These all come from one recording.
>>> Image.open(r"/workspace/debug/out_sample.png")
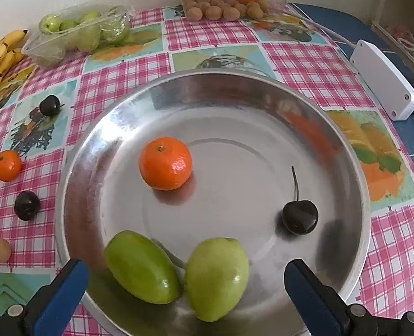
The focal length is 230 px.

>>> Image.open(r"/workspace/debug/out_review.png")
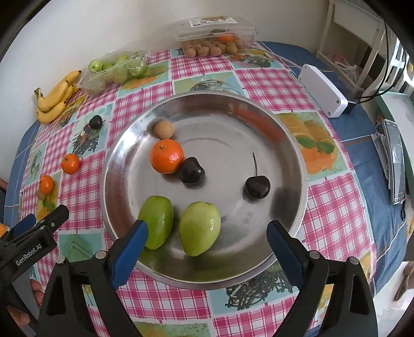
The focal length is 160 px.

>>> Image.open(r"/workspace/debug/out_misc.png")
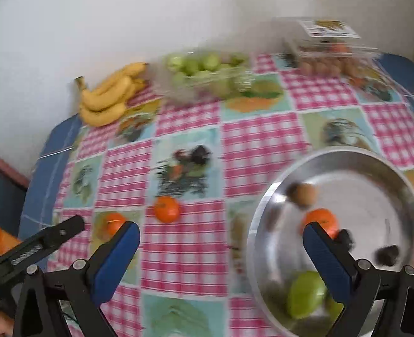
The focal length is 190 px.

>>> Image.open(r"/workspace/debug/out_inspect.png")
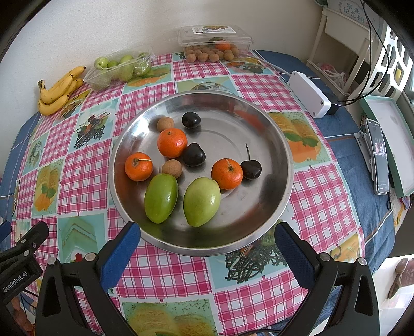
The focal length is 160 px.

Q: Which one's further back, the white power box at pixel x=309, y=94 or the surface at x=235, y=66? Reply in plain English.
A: That would be the surface at x=235, y=66.
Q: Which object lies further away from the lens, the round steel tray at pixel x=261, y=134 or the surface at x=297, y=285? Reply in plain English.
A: The round steel tray at pixel x=261, y=134.
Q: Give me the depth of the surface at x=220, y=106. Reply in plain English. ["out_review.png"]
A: It's roughly 205 mm from the lens.
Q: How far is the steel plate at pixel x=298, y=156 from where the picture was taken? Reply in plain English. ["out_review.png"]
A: 153 mm, roughly.
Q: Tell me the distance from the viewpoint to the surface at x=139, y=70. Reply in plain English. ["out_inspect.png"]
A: Looks like 288 mm.
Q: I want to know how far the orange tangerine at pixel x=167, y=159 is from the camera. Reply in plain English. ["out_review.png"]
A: 167 mm, roughly.
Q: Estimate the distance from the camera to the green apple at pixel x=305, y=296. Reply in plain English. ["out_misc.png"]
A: Maybe 140 mm.
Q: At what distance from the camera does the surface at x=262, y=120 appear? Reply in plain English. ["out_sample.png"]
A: Estimated at 211 mm.
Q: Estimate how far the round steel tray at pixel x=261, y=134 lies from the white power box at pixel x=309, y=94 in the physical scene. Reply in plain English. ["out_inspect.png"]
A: They're about 173 mm apart.
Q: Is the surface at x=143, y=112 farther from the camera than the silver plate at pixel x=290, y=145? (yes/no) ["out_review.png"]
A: yes
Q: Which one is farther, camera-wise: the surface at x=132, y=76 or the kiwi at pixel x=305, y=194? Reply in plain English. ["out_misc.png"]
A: The surface at x=132, y=76, I'd say.
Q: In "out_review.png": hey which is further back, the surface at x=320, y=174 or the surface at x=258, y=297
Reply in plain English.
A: The more distant is the surface at x=320, y=174.
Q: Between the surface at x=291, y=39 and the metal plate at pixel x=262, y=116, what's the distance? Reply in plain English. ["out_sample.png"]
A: roughly 181 mm
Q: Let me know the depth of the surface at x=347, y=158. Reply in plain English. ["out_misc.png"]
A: Approximately 193 mm.
